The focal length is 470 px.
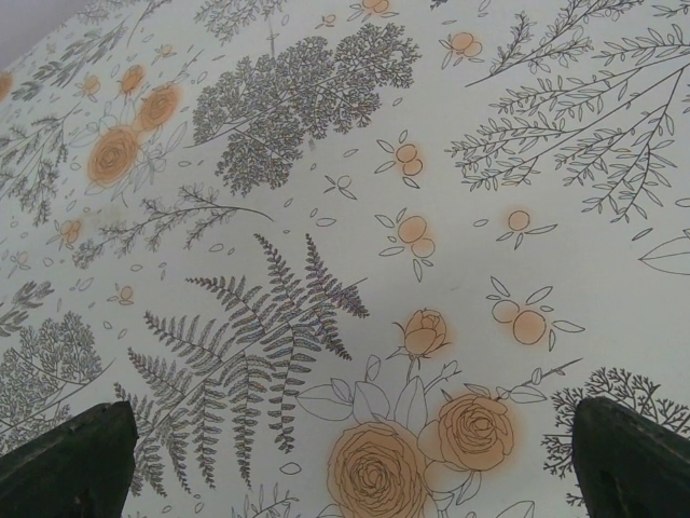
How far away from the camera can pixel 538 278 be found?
0.176m

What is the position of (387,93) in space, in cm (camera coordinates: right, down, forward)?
(2.0, -8.0, 22.5)

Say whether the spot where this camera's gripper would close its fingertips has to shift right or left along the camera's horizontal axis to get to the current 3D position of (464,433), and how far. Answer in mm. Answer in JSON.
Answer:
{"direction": "right", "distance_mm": 42}

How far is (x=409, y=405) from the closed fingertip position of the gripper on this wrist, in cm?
8.9

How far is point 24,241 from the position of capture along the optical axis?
0.953 feet

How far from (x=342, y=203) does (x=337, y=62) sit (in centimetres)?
8.1

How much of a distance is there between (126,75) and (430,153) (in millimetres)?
218

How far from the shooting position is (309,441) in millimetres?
188

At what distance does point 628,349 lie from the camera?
0.159 m

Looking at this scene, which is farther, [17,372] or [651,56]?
[17,372]

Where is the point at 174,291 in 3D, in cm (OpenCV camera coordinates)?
(-8.7, 1.7, 23.5)

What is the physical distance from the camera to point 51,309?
10.38 inches

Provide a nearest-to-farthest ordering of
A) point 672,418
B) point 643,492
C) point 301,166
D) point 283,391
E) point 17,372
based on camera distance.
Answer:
point 643,492 < point 672,418 < point 283,391 < point 301,166 < point 17,372

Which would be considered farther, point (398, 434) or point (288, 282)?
point (288, 282)

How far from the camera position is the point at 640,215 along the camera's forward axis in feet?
0.555

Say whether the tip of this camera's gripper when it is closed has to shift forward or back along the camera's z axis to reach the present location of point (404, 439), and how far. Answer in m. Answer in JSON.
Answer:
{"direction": "forward", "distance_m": 0.081}

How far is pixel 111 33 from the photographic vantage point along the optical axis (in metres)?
0.322

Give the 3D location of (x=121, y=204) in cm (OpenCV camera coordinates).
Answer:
(-13.0, -3.1, 26.8)

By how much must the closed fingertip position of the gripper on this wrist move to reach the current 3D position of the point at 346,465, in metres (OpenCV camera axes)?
(-0.001, 0.046, 0.085)

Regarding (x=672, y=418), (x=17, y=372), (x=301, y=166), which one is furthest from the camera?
(x=17, y=372)

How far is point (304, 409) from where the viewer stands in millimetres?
193

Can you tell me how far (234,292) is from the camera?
22.2cm

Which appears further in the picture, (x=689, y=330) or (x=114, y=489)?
(x=689, y=330)

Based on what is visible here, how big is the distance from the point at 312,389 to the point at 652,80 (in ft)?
0.602

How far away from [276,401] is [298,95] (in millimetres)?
154

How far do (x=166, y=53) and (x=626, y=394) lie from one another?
1.004 feet

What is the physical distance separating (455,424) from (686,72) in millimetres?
161
